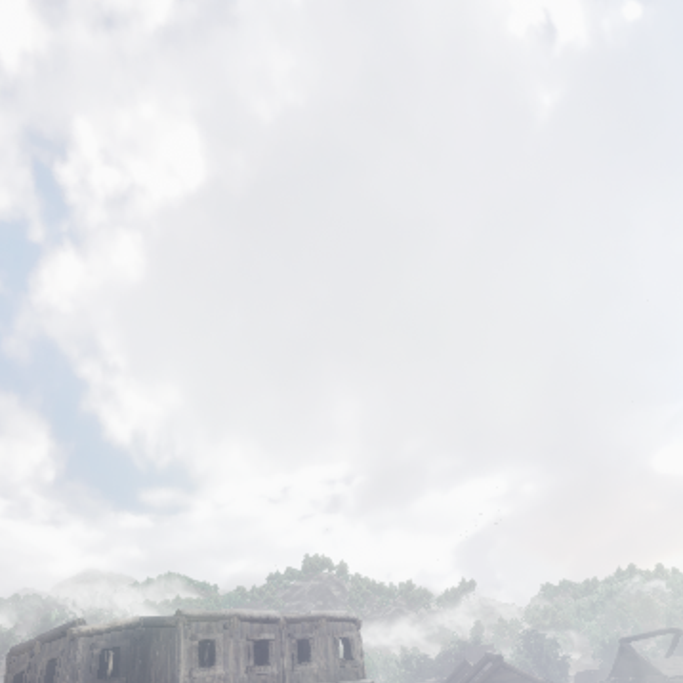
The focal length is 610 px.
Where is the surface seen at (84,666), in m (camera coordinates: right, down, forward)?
(-8.29, 11.09, 20.66)

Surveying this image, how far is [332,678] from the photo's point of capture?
24178 mm

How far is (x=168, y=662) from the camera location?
20.5 metres

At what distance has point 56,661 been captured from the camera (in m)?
21.6

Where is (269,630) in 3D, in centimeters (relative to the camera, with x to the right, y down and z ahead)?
(-265, 1166, 2346)

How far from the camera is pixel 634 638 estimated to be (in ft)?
134

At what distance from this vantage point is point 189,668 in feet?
67.3

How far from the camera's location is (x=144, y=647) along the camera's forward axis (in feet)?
72.0

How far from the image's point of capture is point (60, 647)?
21.3 meters

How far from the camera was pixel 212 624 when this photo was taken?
22.0m

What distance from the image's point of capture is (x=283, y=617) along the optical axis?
79.0 ft
